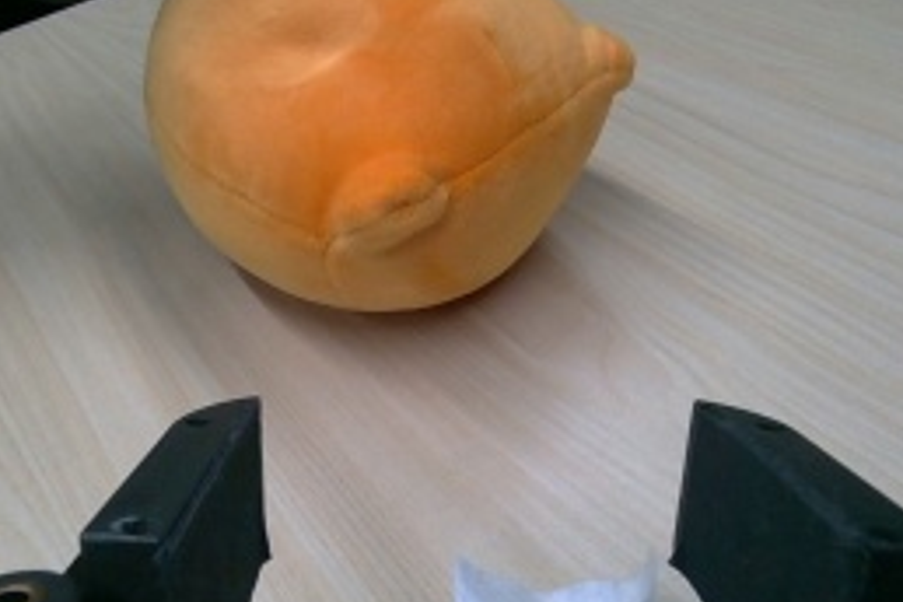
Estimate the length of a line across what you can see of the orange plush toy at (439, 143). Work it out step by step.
Physical size ~ 12.5 cm
Endpoints: (155, 143), (593, 143)
Apparent size = 593 - 155 = 438 px
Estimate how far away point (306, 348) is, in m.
0.25
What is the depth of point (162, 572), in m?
0.07
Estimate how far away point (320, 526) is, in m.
0.20
